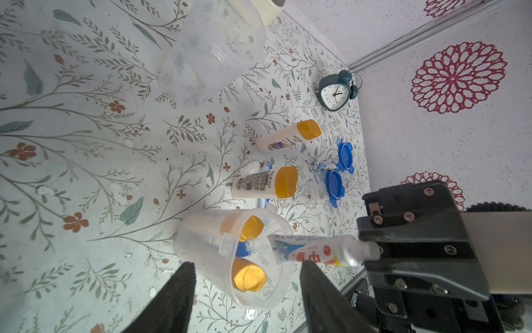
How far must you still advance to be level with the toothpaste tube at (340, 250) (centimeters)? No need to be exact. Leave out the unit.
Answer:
3
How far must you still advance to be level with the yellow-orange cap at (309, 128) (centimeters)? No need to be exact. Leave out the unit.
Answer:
21
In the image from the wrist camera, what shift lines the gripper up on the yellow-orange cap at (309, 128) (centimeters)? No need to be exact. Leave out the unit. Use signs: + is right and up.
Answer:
[+9, +1]
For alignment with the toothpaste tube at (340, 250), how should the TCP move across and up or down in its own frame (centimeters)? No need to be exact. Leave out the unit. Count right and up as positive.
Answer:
[+6, -2]
